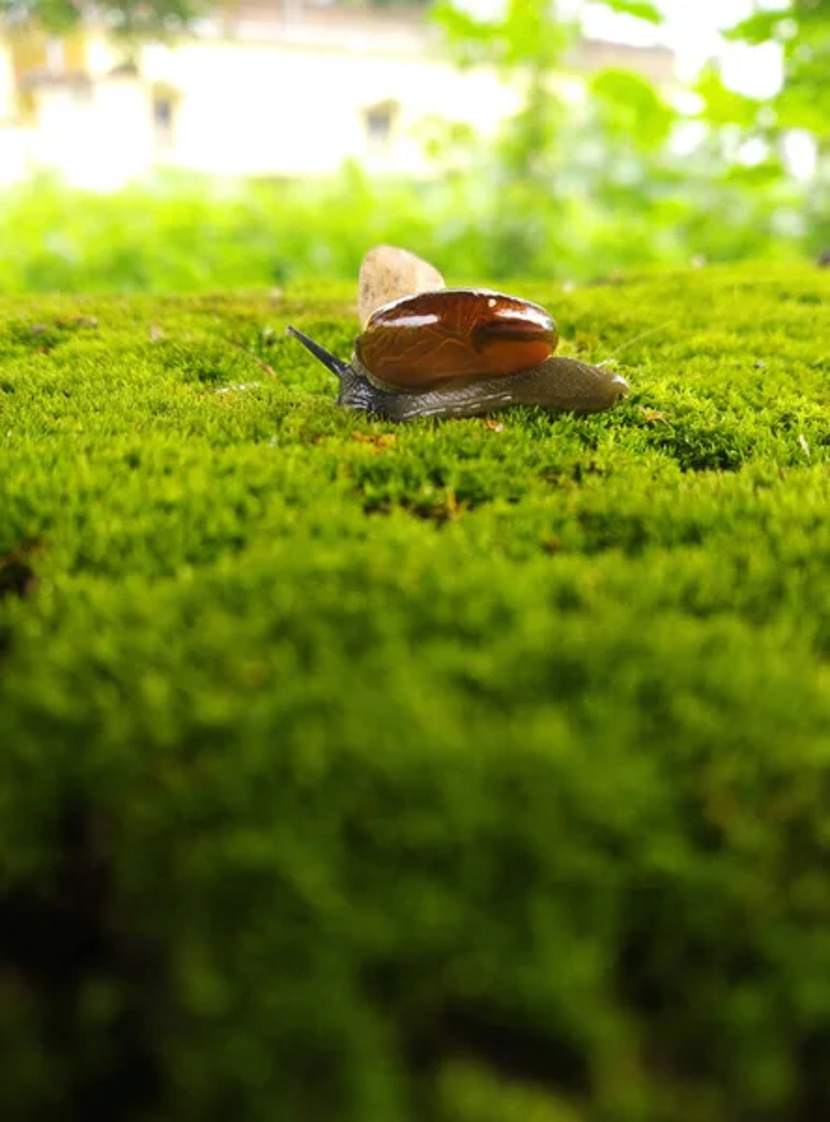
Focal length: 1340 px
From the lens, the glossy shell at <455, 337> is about 3.9 in away.
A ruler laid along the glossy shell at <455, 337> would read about 0.6 in.
